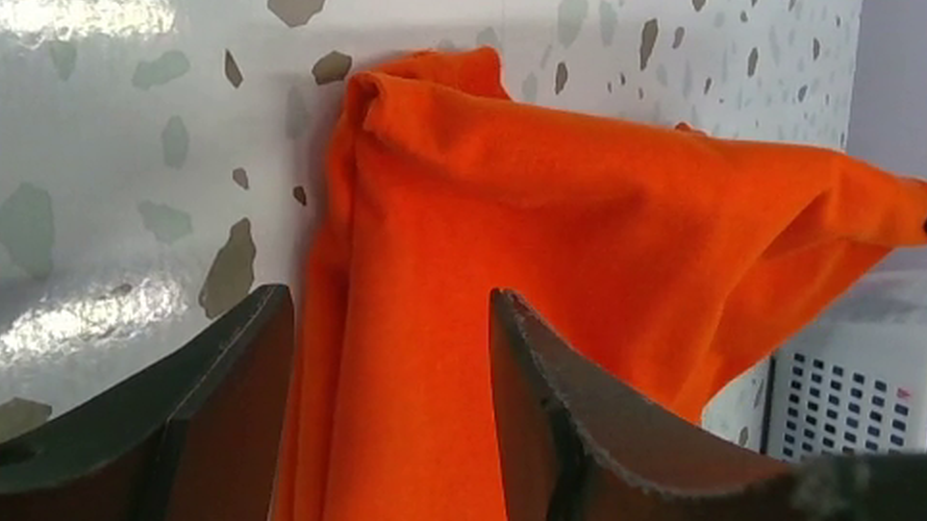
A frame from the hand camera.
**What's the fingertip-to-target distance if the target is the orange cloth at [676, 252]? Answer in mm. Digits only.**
99

